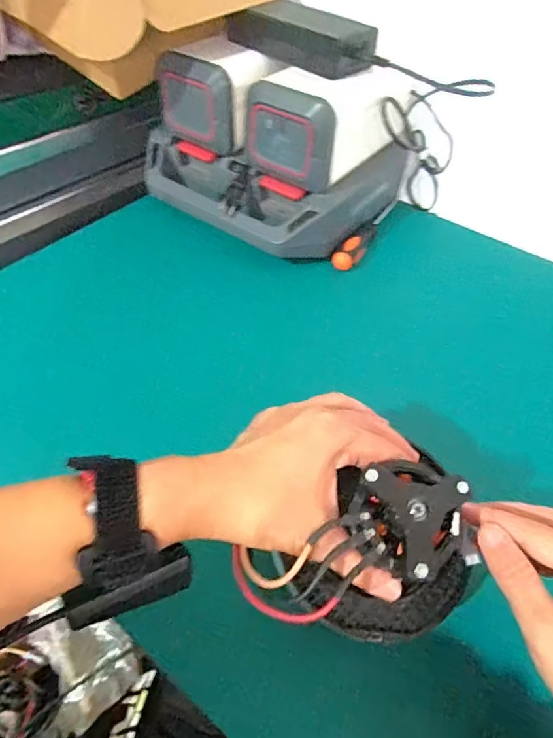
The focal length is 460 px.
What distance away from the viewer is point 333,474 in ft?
0.80

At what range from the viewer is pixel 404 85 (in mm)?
548

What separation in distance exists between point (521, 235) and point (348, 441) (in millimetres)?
743

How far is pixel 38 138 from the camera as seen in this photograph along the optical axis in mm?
561

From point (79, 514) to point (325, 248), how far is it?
1.353ft

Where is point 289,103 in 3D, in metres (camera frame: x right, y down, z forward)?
(0.013, -0.267, 0.459)

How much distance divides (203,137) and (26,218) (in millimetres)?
260

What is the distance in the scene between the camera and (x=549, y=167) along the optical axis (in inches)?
29.97

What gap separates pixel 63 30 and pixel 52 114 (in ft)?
0.41

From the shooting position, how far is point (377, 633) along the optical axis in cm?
26.6

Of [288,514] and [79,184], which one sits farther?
[79,184]

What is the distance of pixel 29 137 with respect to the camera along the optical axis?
0.55m

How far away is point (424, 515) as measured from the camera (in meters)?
0.23

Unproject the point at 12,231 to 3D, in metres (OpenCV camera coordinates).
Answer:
(-0.345, -0.180, 0.596)

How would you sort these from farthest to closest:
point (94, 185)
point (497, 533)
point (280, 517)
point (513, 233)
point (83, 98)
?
point (513, 233), point (94, 185), point (83, 98), point (497, 533), point (280, 517)

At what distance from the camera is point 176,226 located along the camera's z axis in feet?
1.95

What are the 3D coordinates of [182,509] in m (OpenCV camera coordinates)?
(-0.046, 0.069, 0.222)

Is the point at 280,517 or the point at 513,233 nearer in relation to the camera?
the point at 280,517

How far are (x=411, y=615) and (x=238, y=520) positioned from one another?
0.447 ft

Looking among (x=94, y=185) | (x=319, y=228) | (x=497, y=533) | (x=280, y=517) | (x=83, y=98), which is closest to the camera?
(x=280, y=517)

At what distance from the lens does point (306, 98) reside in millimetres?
454

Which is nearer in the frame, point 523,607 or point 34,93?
point 523,607

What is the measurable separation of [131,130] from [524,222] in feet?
2.18
